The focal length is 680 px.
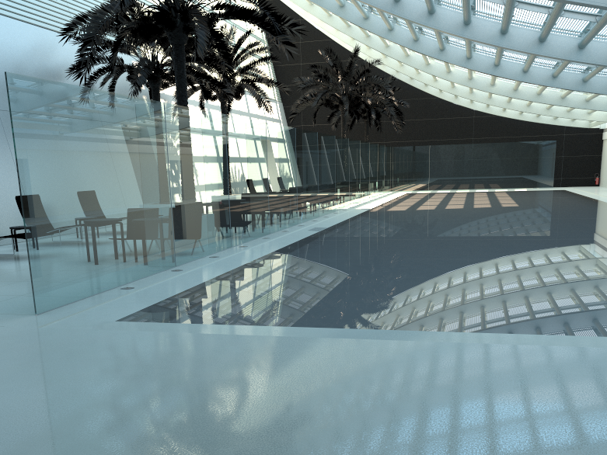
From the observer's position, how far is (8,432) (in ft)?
13.3

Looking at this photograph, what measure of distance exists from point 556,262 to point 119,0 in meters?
9.37

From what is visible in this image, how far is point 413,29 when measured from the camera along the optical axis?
75.1 ft

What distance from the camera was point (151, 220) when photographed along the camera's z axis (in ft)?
35.1

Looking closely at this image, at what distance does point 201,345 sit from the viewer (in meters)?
6.15

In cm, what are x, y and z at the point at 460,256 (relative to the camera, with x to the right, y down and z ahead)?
(278, 53, 1222)

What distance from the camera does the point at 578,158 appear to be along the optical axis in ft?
136

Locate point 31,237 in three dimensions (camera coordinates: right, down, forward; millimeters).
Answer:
(-3096, 117, 7713)

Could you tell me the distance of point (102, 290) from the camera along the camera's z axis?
30.0ft

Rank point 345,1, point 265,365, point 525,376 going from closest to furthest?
point 525,376
point 265,365
point 345,1

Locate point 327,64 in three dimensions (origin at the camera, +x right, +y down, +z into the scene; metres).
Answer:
(1.45, -9.89, 44.58)

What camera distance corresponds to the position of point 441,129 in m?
43.3

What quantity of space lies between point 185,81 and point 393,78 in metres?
26.9

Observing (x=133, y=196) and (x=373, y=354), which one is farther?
(x=133, y=196)

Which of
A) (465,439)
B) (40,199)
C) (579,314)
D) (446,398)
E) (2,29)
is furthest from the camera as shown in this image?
(2,29)

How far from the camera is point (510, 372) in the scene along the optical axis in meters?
5.11

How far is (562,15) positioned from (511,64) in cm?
902

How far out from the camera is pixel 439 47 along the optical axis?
24759 millimetres

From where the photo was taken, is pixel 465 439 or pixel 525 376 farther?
pixel 525 376

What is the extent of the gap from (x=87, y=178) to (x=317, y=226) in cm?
1091

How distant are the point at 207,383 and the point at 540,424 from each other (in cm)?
238

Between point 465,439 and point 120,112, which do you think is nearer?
point 465,439

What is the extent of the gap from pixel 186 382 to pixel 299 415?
1.16 m
